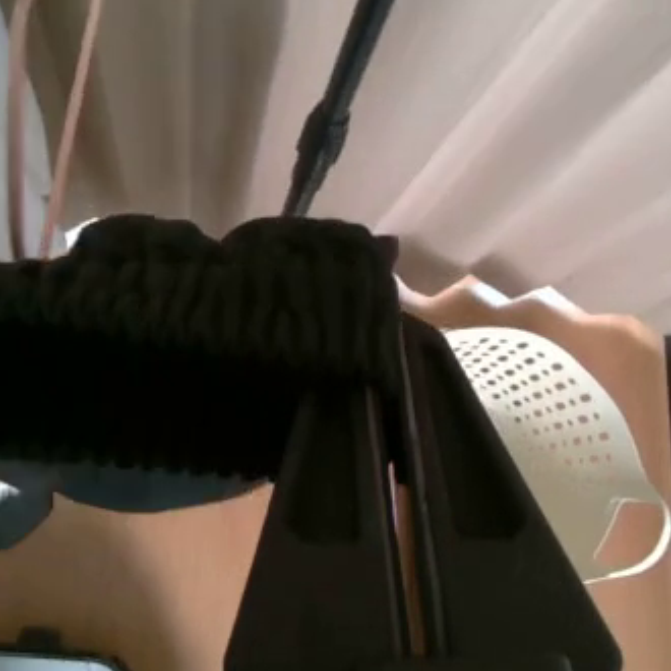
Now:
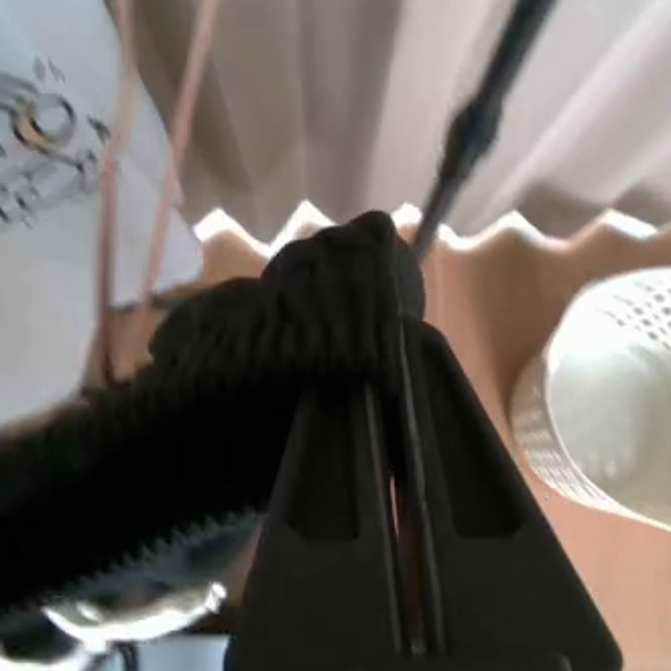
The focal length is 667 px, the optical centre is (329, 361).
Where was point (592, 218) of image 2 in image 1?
[453, 280]
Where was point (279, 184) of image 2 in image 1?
[159, 201]
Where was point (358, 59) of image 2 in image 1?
[243, 79]
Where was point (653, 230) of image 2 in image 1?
[506, 300]
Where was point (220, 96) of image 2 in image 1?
[100, 86]
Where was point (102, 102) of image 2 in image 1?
out of view
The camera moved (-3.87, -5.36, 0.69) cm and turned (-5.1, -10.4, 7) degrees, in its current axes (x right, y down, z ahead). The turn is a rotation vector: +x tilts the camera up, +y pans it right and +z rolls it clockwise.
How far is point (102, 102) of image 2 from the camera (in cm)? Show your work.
Match in image 1: out of view, so can't triangulate
Estimated depth: about 59.3 cm
